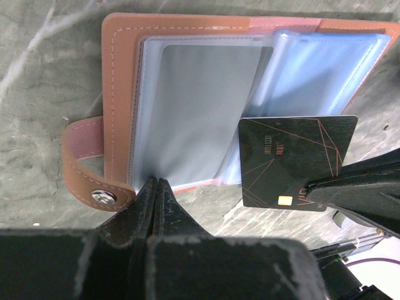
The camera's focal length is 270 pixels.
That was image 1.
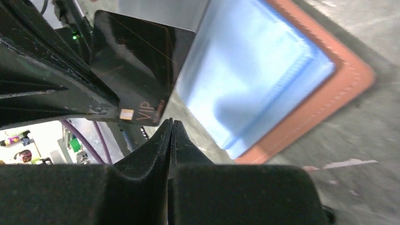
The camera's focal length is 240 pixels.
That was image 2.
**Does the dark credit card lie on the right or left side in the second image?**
Left.

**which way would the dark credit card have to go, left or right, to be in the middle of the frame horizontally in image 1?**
Left.

